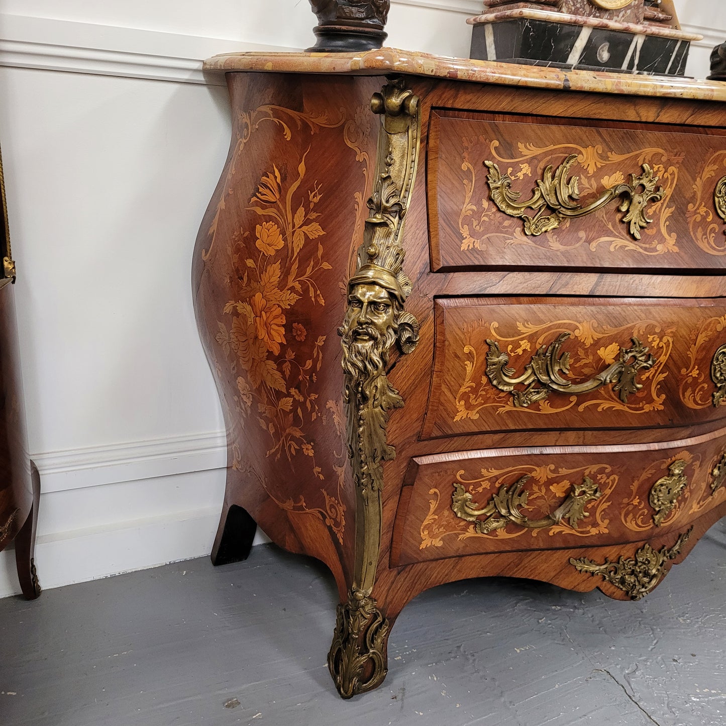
Quick one: how much further out is the spot at pixel column 189, row 197 than the bronze sabot foot located at column 359, row 645 in m? Just the number.
0.24
If you stretched a string from the bronze sabot foot located at column 359, row 645 straight to the bronze corner mount located at column 372, row 381, how long would it be in m? Just the number.
0.43
Is the bronze corner mount located at column 372, row 381 nearer the camera than the spot at pixel column 118, row 65, or is it the reverse?
bronze corner mount located at column 372, row 381
For this image, determine the depth of the black marble plinth. I need it in m. Just the number.
1.71
How far does the camera sit from the spot at pixel column 456, row 424 in m? Just the number.
1.51
What distance separates the spot at pixel column 634, row 283 from the camera in m? Just the number.
1.53
Please compute the straight-line distance between the spot at pixel column 634, row 283 and the black marble plinth located at column 582, row 53. I need it in m. Just the number.
0.42
